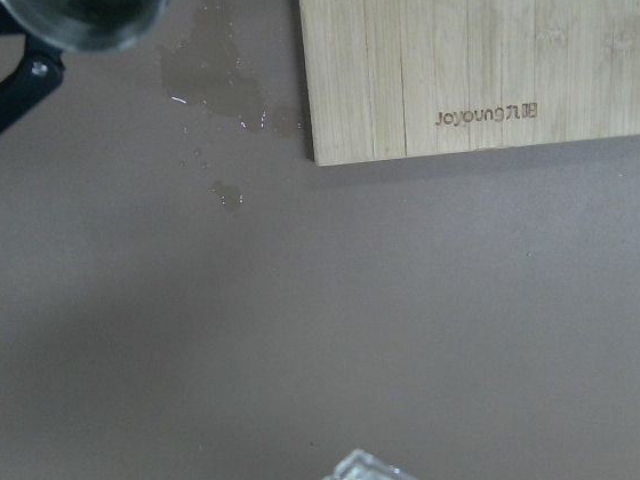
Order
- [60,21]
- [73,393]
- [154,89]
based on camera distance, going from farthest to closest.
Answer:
[73,393] → [154,89] → [60,21]

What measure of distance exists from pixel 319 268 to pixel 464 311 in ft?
0.401

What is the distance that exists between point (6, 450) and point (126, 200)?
24.8 centimetres

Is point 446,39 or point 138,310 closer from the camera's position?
point 446,39

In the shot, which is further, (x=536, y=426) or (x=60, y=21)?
(x=536, y=426)

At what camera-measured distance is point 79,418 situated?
1.436ft

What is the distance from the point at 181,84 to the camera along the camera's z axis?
1.217 feet

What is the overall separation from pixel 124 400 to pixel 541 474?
36.8cm

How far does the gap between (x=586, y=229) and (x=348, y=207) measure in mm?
185

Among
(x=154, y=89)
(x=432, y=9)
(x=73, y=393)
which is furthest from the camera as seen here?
(x=73, y=393)

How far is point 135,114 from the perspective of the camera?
14.79 inches

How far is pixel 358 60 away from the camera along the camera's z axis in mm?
354

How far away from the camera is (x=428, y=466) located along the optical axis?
46.1 centimetres

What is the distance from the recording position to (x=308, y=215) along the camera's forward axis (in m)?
0.398

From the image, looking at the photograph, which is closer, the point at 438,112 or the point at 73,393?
the point at 438,112

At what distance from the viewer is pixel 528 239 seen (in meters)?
0.408

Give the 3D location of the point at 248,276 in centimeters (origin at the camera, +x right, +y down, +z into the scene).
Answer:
(-5.5, 2.8, 41.0)

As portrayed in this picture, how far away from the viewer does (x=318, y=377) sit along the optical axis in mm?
435

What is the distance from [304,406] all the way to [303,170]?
0.197 metres

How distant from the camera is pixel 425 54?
1.160 feet

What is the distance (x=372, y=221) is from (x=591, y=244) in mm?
172

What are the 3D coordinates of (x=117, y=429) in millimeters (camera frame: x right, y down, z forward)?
(-171, 159, 442)

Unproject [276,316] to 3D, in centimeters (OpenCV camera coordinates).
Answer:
(-3.5, 6.1, 41.9)
